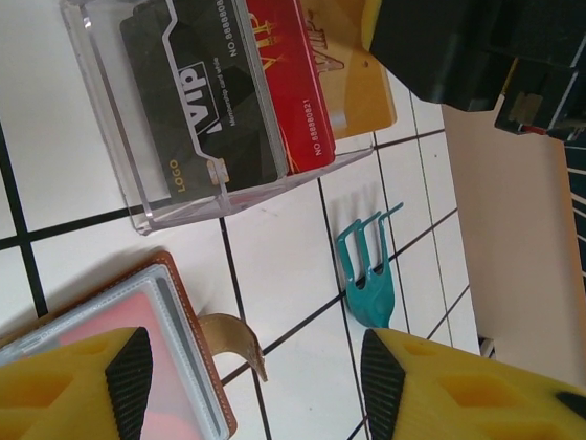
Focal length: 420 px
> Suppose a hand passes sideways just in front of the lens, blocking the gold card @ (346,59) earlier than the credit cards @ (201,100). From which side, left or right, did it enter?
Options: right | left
right
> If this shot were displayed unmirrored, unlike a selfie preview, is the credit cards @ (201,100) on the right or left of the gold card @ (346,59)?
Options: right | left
left
